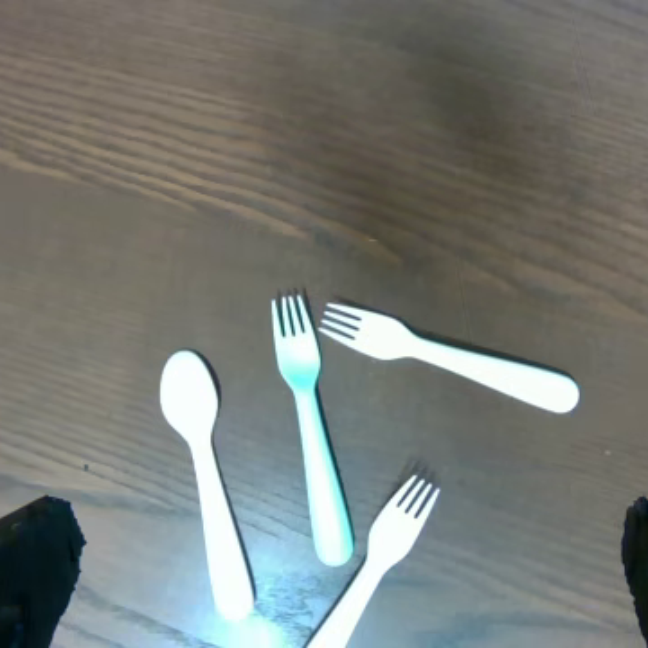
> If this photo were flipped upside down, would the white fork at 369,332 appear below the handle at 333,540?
yes
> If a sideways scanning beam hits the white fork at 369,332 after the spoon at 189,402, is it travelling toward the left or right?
right
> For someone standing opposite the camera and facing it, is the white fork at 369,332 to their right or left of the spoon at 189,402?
left
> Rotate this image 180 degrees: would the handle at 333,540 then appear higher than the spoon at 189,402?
yes
